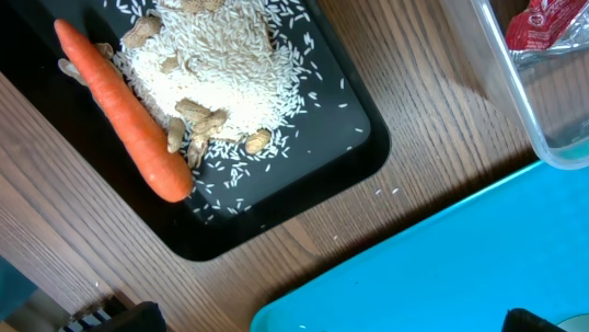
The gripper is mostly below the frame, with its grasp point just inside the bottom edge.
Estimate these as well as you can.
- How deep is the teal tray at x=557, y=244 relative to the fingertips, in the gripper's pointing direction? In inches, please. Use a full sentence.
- The forward offset of the teal tray at x=557, y=244 from the gripper's fingertips along the approach axis is 7.5 in.
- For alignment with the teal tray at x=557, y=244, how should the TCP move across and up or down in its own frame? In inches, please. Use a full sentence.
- The sideways and vertical offset from the gripper's axis to the teal tray at x=557, y=244 is 7.8 in right and 4.1 in down.
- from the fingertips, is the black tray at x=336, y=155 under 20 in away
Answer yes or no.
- yes
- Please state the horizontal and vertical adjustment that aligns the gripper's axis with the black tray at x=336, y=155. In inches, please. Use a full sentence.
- The in-plane displacement from the gripper axis to the black tray at x=336, y=155 amounts to 0.1 in right and 0.9 in down.
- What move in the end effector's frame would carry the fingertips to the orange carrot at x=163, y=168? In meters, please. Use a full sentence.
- Measured from the fingertips in gripper coordinates, the orange carrot at x=163, y=168 lies 0.123 m left, 0.023 m down and 0.167 m forward.
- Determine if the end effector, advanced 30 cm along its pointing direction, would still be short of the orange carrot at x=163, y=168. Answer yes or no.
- no
